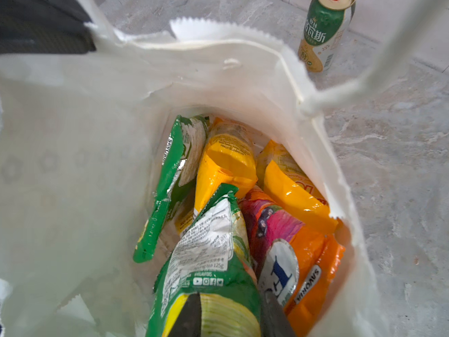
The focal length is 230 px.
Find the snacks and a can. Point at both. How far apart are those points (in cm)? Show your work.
Snacks: pixel (226, 167), depth ≈ 17.3 cm
Can: pixel (329, 22), depth ≈ 33.7 cm
Offset in the image plane ≈ 25.3 cm
Depth offset = 33.7 - 17.3 = 16.4 cm
Straight-line distance = sqrt(offset in the image plane^2 + depth offset^2) = sqrt(25.3^2 + 16.4^2) = 30.2 cm
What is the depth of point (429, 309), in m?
0.303
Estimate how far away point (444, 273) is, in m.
0.315
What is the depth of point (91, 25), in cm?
9.1
